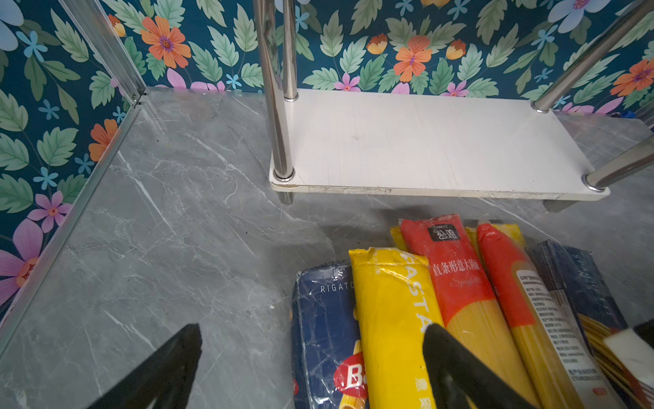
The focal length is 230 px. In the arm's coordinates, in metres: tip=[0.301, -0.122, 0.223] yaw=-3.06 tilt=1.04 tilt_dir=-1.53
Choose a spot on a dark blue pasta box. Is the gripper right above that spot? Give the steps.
Dark blue pasta box: at (328, 355)
Spot straight below the gripper: (302, 354)
Gap right in the image ≈ 0.025 m
Gap up in the image ≈ -0.001 m
Image right, in the arm's axes = (cos(yaw), sin(yaw)) = (cos(-3.06), sin(-3.06)) = (-0.997, -0.082)
Image up, in the arm's axes = (-sin(yaw), cos(yaw)) = (0.082, -0.997)
Move = gap right × image right + gap up × image up = 0.025 × (-0.997, -0.082) + (-0.001) × (0.082, -0.997) = (-0.025, -0.001) m
Goal = tip + move = (0.301, -0.122) + (-0.025, -0.001) = (0.276, -0.123) m
Length of the move = √((-0.025)² + (-0.001)²) = 0.025 m
Lined up (within 0.02 m)? 0.025 ≥ 0.02, so no
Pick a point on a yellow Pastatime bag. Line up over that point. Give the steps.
Yellow Pastatime bag: at (398, 310)
Spot straight below the gripper: (302, 354)
Gap right in the image ≈ 0.092 m
Gap up in the image ≈ 0.032 m
Image right, in the arm's axes = (cos(yaw), sin(yaw)) = (cos(-3.06), sin(-3.06)) = (-0.997, -0.082)
Image up, in the arm's axes = (-sin(yaw), cos(yaw)) = (0.082, -0.997)
Move = gap right × image right + gap up × image up = 0.092 × (-0.997, -0.082) + 0.032 × (0.082, -0.997) = (-0.089, -0.039) m
Goal = tip + move = (0.301, -0.122) + (-0.089, -0.039) = (0.212, -0.161) m
Length of the move = √((-0.089)² + (-0.039)²) = 0.097 m
Lined up before the move (within 0.02 m)? 0.097 ≥ 0.02, so no
